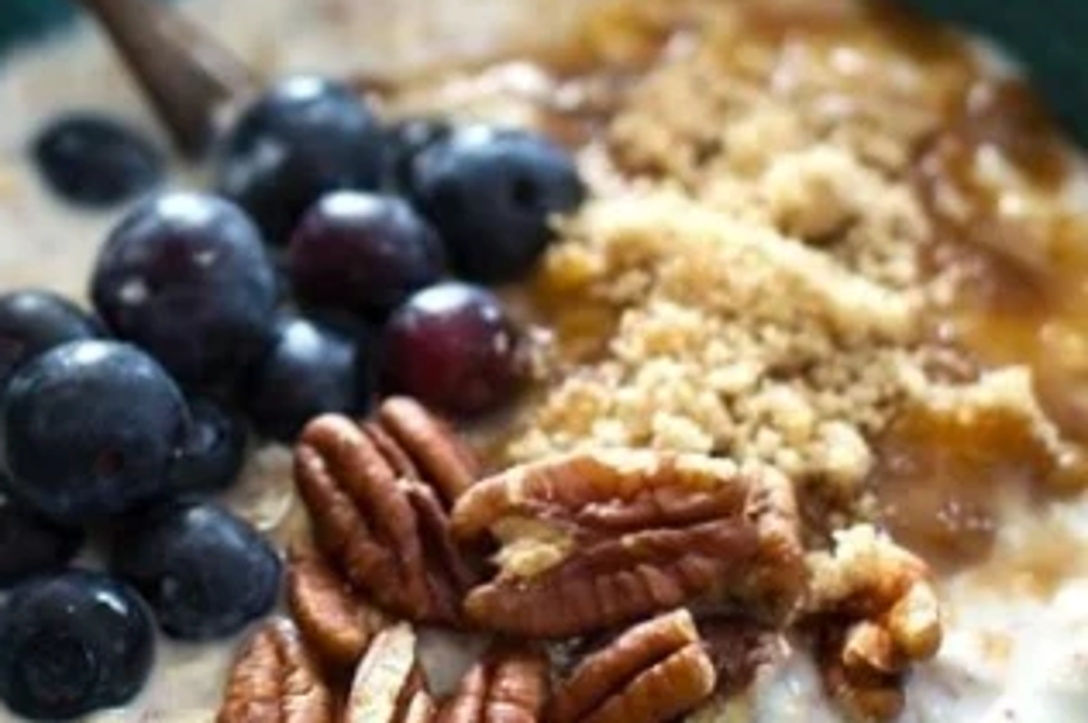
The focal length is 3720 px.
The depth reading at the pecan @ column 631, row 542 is 328 mm.
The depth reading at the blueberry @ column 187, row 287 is 344 mm.
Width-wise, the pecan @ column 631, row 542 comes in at 15 mm.
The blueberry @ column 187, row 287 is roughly 18 mm across.
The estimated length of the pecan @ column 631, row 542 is 30 mm.
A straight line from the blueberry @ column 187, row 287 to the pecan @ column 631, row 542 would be 48 mm long.
